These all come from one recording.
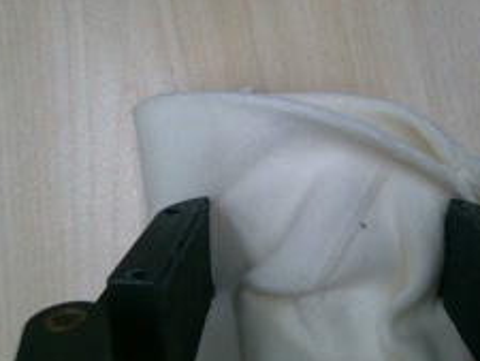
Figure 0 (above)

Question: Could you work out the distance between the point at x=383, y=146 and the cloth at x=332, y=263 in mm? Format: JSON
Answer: {"answer_mm": 26}

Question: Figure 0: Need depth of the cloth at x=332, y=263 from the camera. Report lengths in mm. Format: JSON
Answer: {"answer_mm": 92}

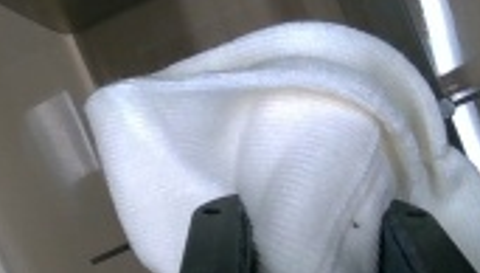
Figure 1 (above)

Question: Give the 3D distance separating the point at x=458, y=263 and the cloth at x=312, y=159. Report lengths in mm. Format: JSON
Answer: {"answer_mm": 26}

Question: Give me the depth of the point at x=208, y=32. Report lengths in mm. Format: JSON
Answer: {"answer_mm": 168}

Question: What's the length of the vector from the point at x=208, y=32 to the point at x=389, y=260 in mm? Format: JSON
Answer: {"answer_mm": 99}

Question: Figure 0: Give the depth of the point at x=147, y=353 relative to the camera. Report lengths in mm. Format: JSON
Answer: {"answer_mm": 67}

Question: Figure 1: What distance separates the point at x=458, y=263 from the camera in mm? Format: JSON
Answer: {"answer_mm": 76}

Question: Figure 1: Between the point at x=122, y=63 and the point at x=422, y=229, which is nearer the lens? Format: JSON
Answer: {"answer": "point at x=422, y=229"}

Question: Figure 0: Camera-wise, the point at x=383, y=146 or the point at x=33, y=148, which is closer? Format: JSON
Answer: {"answer": "point at x=383, y=146"}

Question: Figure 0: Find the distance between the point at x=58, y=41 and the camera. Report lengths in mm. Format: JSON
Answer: {"answer_mm": 137}

